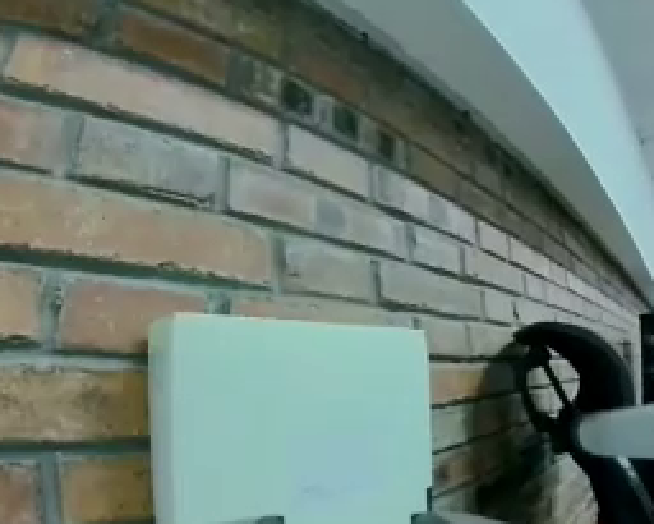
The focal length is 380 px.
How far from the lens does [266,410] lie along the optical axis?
0.738 feet

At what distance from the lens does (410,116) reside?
1.689 feet

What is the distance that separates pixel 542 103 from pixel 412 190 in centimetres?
25.4

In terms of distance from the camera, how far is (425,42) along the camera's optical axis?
0.43 metres

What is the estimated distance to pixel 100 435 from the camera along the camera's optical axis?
211mm

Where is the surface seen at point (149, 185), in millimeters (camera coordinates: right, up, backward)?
(-130, 59, -272)

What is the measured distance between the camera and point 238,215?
31.7 centimetres

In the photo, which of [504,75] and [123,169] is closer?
[123,169]

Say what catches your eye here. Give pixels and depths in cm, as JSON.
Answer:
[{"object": "board", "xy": [287, 425], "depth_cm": 23.2}]

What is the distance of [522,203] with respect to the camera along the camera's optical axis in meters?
0.74

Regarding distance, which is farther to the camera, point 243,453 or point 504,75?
point 504,75

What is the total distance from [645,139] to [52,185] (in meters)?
3.75

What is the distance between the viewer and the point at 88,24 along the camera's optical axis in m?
0.26

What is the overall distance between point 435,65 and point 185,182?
1.176 ft

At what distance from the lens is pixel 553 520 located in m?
0.65

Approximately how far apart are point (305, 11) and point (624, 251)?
4.365 feet

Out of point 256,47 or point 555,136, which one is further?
point 555,136

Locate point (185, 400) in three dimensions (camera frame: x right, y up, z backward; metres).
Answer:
(-0.078, -0.074, -0.195)
